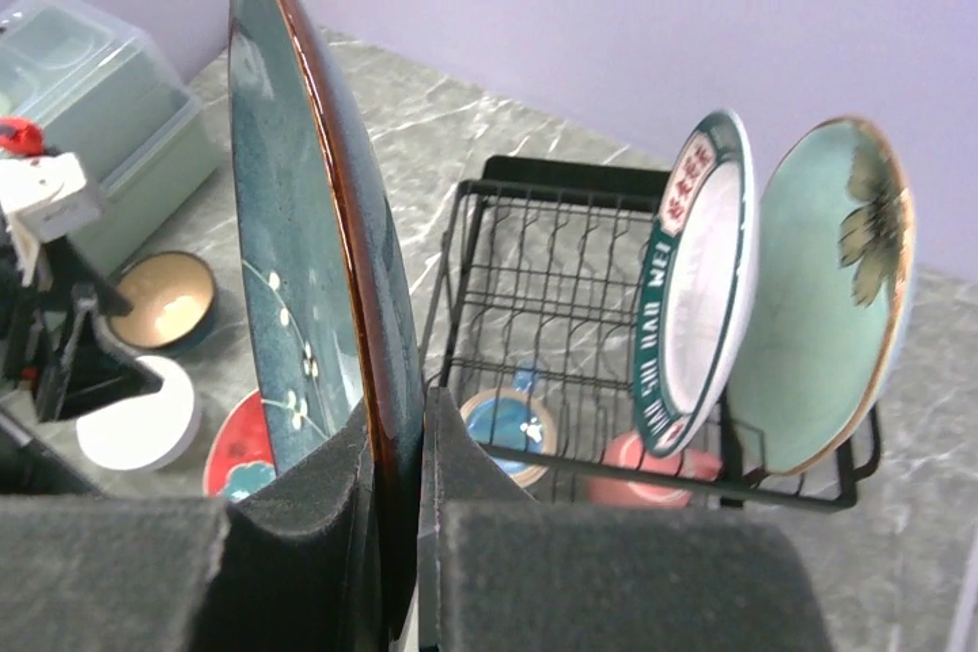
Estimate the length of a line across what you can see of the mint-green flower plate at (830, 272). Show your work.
Real size: about 17.9 cm
Edges: (795, 471), (861, 119)
Size in pixels = sqrt((861 - 795)^2 + (471 - 119)^2) = 358 px
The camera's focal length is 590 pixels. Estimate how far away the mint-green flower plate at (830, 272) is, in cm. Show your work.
Depth = focal length * real size / size in pixels = 590 * 17.9 / 358 = 29.5 cm
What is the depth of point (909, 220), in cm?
24.2
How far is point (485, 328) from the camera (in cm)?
67.1
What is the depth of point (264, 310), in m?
0.27
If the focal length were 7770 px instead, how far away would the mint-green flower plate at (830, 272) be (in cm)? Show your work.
Depth = focal length * real size / size in pixels = 7770 * 17.9 / 358 = 388.5 cm
